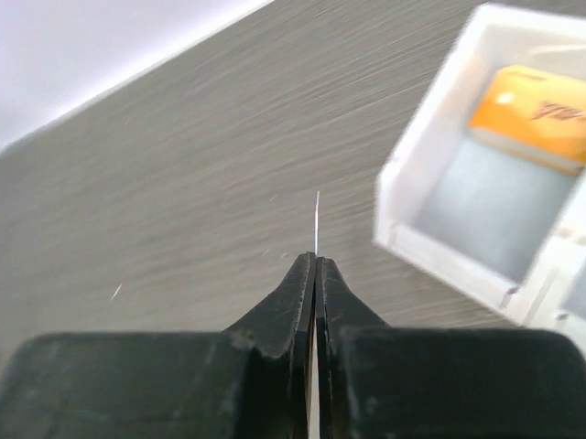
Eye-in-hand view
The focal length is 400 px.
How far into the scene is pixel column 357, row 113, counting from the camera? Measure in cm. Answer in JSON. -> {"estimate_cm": 38.9}
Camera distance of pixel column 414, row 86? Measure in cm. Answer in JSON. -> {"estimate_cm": 36.3}
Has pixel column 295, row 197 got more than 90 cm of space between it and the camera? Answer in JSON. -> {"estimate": false}
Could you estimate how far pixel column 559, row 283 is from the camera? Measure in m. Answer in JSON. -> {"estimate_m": 0.207}
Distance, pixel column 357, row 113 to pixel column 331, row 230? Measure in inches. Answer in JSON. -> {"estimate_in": 4.7}
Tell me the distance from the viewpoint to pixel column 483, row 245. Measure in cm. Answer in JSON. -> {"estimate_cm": 29.5}
